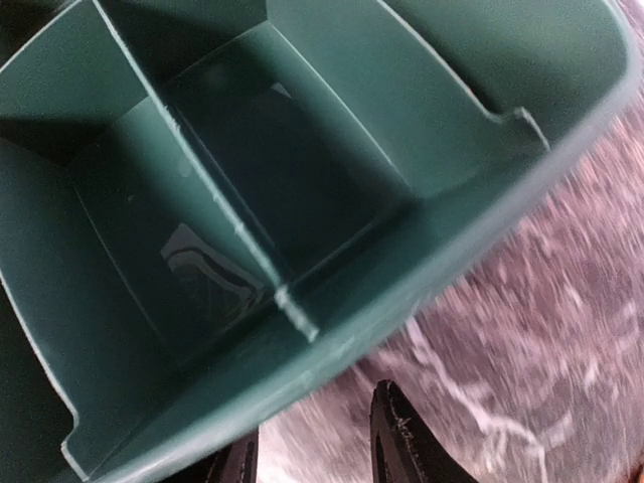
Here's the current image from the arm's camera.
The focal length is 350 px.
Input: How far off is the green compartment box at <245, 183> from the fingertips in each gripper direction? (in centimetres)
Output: Left by 2.8 cm, then up by 5.0 cm, then forward by 7.0 cm
